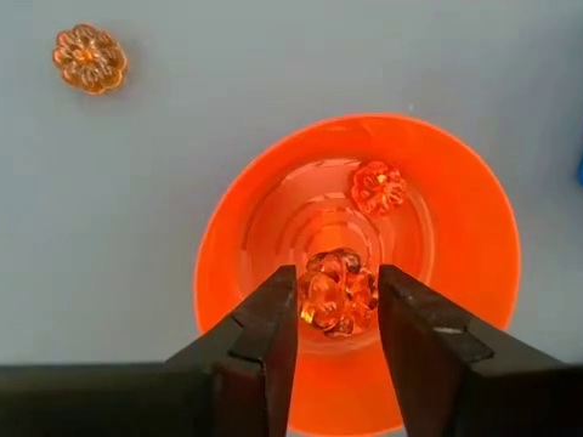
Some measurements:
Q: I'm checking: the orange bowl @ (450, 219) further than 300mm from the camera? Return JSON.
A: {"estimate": false}
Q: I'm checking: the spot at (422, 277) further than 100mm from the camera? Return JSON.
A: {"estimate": true}
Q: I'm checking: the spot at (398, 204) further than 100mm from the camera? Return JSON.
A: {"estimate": true}
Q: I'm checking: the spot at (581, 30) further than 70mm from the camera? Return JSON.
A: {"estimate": true}
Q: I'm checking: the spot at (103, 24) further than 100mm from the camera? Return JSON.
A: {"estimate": true}
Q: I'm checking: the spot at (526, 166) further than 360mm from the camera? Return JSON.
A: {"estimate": false}
